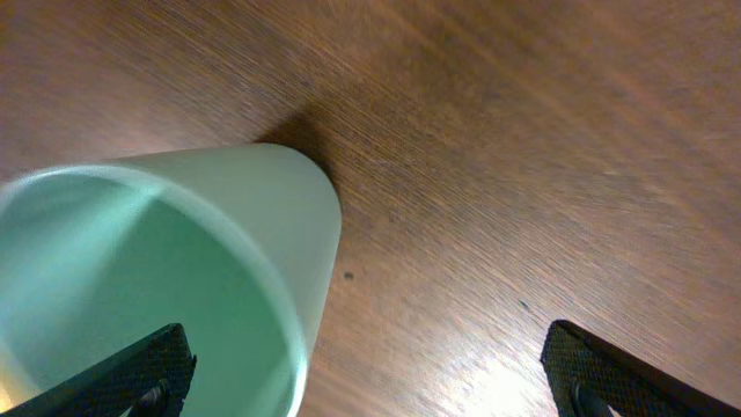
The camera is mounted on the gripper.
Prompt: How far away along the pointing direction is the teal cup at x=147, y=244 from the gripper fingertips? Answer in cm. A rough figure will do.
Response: Roughly 4 cm ahead of the tips.

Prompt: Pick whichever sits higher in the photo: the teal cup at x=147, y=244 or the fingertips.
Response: The teal cup at x=147, y=244 is higher in the photo.

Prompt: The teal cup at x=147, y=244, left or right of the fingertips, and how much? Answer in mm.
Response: Close to 78 mm left.

